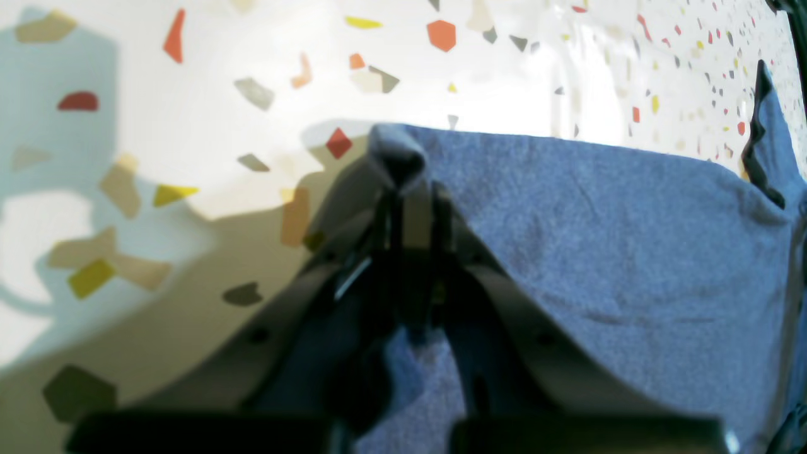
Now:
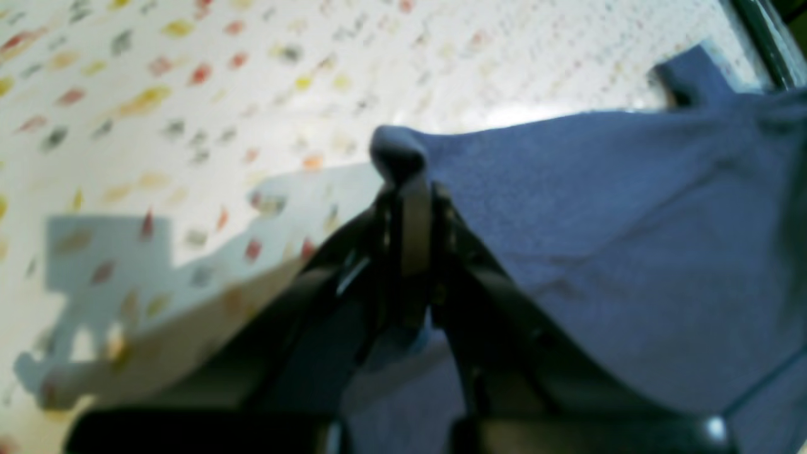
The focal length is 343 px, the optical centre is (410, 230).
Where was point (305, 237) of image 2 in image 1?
[449, 111]
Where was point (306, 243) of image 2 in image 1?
[449, 122]
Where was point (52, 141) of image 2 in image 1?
out of view
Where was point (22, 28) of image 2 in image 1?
out of view
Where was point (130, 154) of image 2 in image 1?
out of view
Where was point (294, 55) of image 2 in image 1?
out of view
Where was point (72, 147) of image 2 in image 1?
out of view
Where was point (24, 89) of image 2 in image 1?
out of view
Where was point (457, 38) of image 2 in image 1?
out of view
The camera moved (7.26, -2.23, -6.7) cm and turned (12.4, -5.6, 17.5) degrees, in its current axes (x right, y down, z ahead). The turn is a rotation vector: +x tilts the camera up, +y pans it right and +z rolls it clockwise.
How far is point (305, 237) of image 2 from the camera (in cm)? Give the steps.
Match in image 1: (449, 111)
Lens distortion: small
With the camera's turn undone = (449, 111) rotated by (-12.4, 5.6, -17.5) degrees = (455, 177)
Shift in x = 455 - 305 = 150 px
Pixels from centre = 455 - 410 = 45 px
Depth = (focal length * move right - pixels from centre * move ahead) / shift = (343 * 7.26 - 45 * (-6.7)) / 150 = (2490.18 - (-301.5)) / 150 = 2791.68 / 150 = 18.6 cm
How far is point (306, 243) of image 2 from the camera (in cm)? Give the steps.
Match in image 1: (449, 122)
Lens distortion: small
With the camera's turn undone = (449, 122) rotated by (-12.4, 5.6, -17.5) degrees = (458, 186)
Shift in x = 458 - 306 = 152 px
Pixels from centre = 458 - 410 = 48 px
Depth = (focal length * move right - pixels from centre * move ahead) / shift = (343 * 7.26 - 48 * (-6.7)) / 152 = (2490.18 - (-321.6)) / 152 = 2811.78 / 152 = 18.5 cm
